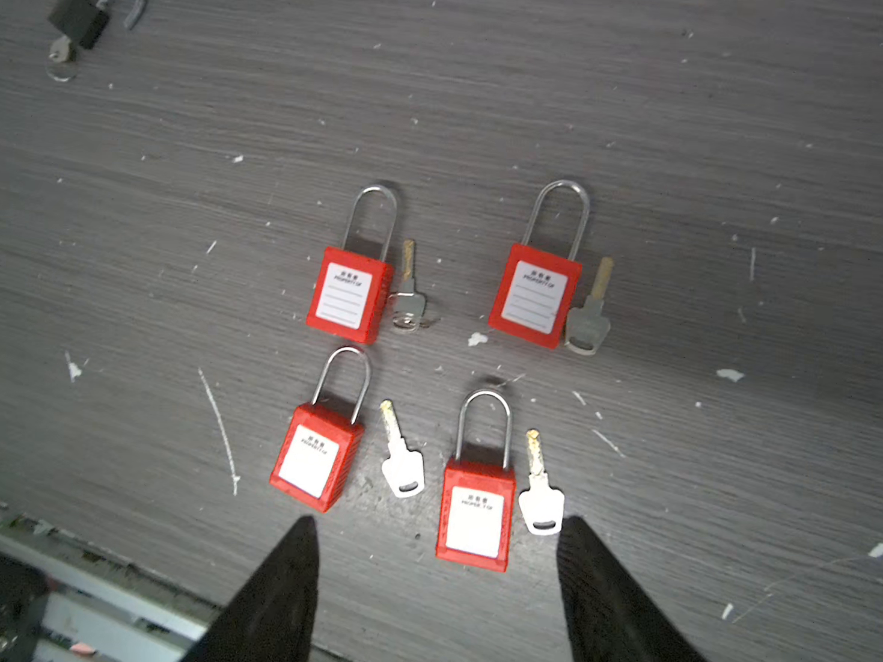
**which way do i move the gripper sideways to get away from the small silver key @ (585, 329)?**
left

**Determine whether the gripper lies to the right or left of the black padlock @ (77, 17) in image coordinates.**
right

**In the camera image, which side of the red padlock @ (541, 277) is the gripper on: left or right?**
left

**To get the red padlock @ (541, 277) onto the black padlock @ (77, 17), is the required image direction down or up?**
up

**Picture-wise, does getting the black padlock @ (77, 17) to the small silver key require moving it down or up?**
down

**Is the gripper's fingertip position past the red padlock @ (541, 277) after moving 8 cm forward?**
nope

